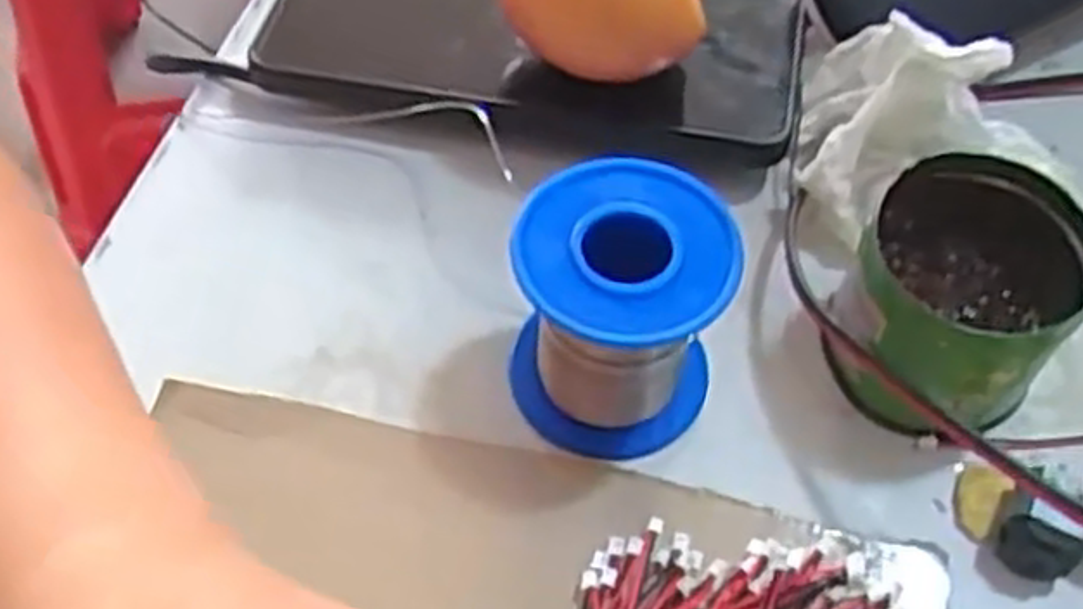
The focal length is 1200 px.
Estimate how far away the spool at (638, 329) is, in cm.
30.8
